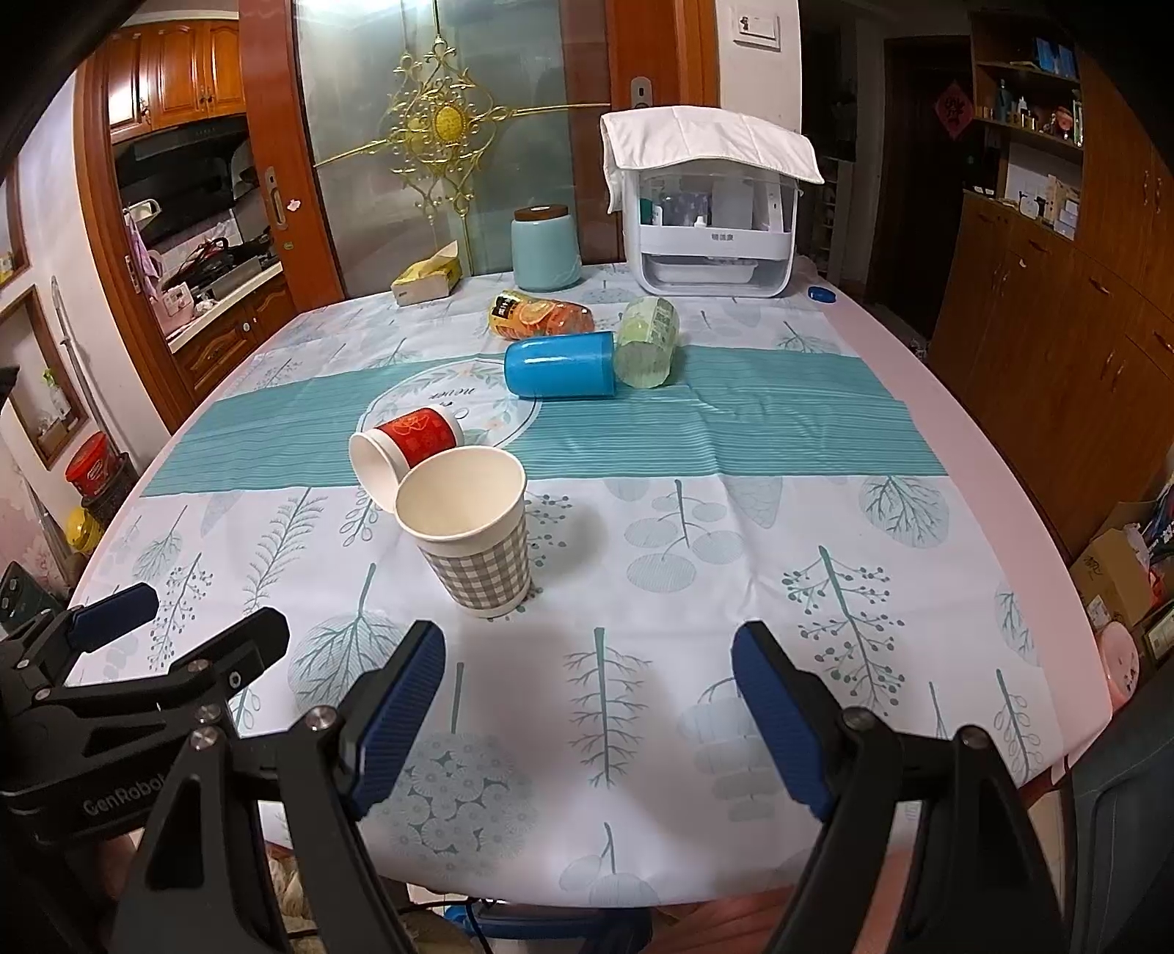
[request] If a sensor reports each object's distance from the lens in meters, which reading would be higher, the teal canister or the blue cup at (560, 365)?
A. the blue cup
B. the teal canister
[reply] B.
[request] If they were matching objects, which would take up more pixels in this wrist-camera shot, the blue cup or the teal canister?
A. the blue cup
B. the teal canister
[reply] A.
